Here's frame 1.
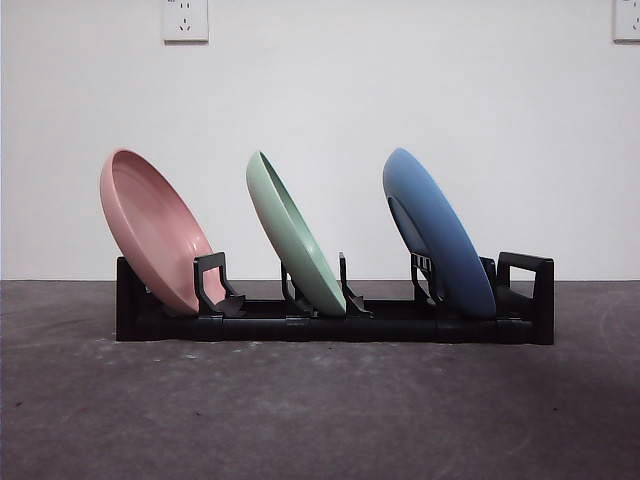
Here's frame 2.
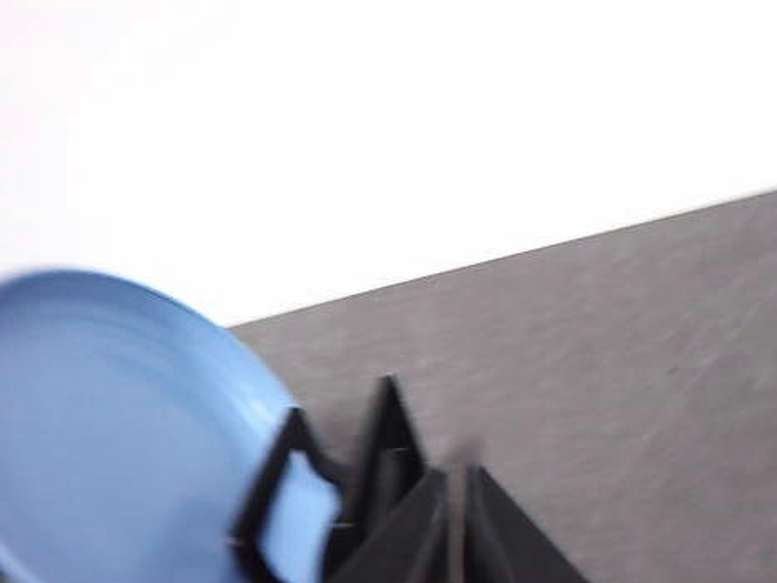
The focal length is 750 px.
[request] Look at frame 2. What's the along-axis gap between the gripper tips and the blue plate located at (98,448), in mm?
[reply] 194 millimetres.
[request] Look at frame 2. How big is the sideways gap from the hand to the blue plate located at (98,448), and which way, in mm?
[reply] Left 162 millimetres.
